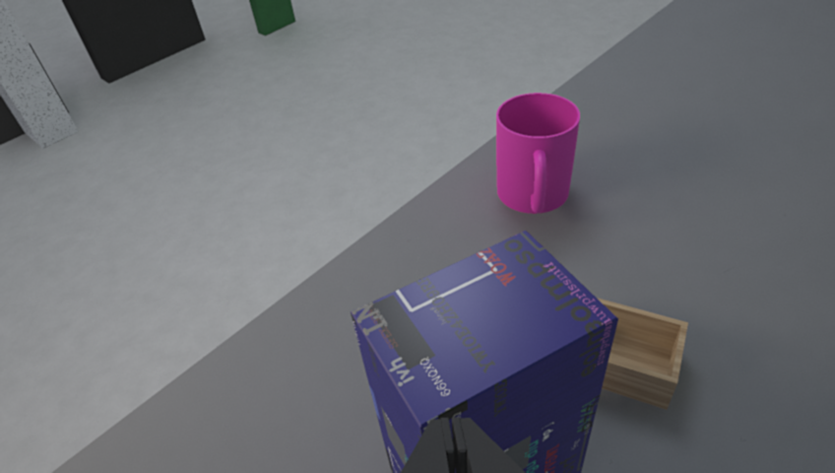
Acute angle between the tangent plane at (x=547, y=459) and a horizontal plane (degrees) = 90 deg
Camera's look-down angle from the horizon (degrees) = 44 deg
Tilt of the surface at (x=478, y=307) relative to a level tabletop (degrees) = 0 deg
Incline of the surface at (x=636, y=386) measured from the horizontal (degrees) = 90 deg
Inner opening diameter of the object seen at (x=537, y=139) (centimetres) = 7cm
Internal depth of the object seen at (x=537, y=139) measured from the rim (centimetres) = 8cm
